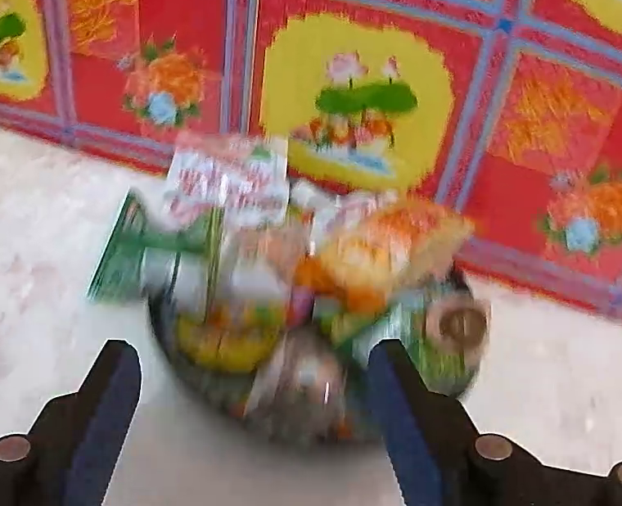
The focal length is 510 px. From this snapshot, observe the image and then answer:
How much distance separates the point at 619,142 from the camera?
0.802ft

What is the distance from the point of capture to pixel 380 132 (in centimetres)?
29.0

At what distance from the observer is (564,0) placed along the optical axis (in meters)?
0.209

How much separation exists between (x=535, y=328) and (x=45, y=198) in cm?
32.7

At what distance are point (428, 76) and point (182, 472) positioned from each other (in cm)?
23.2

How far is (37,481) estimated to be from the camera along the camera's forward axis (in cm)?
6.7

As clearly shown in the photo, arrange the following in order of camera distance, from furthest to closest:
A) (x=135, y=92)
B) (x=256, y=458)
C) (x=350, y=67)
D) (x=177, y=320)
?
1. (x=135, y=92)
2. (x=350, y=67)
3. (x=177, y=320)
4. (x=256, y=458)

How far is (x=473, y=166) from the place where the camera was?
285 mm

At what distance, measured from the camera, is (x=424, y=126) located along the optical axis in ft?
0.917

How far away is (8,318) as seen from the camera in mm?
227

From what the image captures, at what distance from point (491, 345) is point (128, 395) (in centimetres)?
21.9

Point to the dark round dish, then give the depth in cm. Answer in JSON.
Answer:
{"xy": [223, 408], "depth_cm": 20.1}

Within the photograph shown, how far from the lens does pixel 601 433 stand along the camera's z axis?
0.228 m

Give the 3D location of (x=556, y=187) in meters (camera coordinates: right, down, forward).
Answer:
(0.148, -0.037, 0.275)

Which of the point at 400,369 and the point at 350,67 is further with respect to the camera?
the point at 350,67

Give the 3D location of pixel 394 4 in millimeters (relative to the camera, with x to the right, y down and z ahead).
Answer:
(47, -129, 240)

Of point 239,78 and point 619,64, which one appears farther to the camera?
point 239,78

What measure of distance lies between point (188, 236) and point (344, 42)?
139mm
